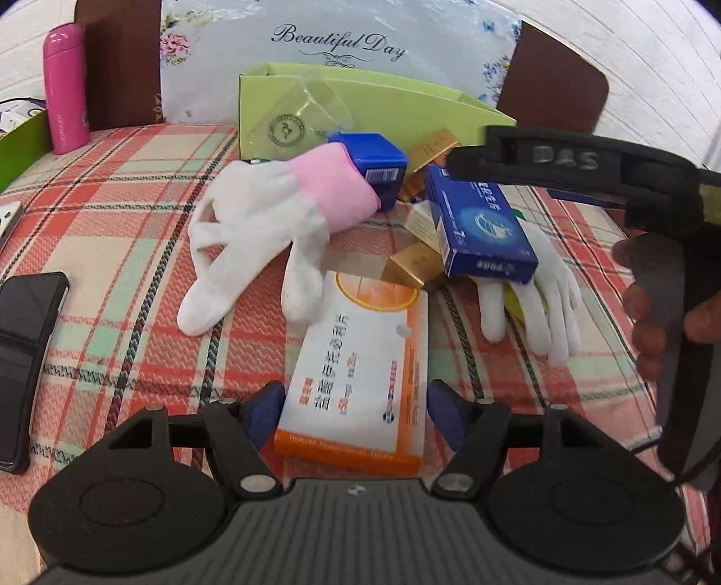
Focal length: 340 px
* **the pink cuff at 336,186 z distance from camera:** 8.8 in
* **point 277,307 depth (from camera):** 8.0 in
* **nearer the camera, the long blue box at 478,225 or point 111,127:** The long blue box at 478,225
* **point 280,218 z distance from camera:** 8.1 in
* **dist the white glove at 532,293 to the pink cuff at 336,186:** 5.8 in
